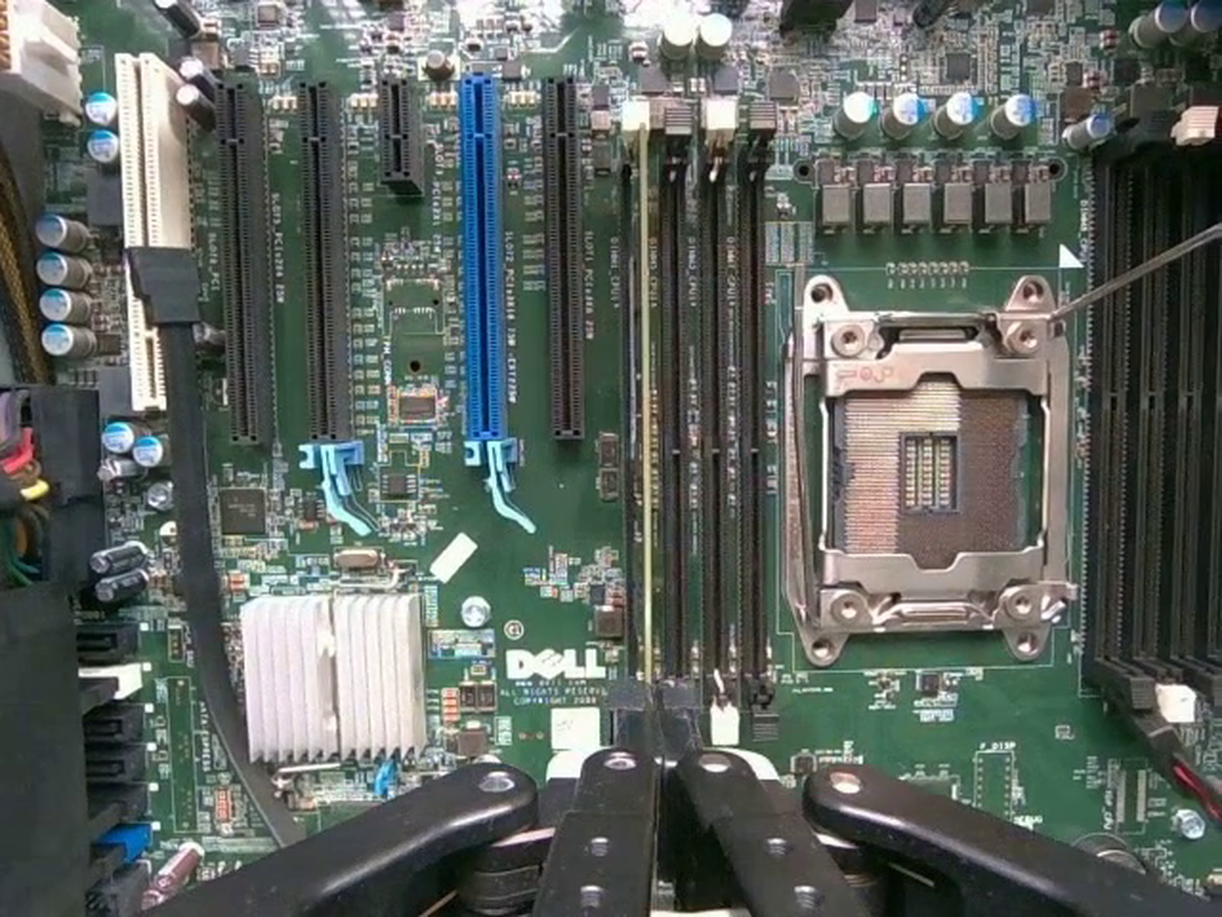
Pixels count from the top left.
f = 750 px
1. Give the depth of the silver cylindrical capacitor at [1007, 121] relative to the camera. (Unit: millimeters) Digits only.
189
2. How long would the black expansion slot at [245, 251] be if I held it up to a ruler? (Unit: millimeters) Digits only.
91
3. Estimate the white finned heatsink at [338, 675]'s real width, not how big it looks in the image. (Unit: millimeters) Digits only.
45
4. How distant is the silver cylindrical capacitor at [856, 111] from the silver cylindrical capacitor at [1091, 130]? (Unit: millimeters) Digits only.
61
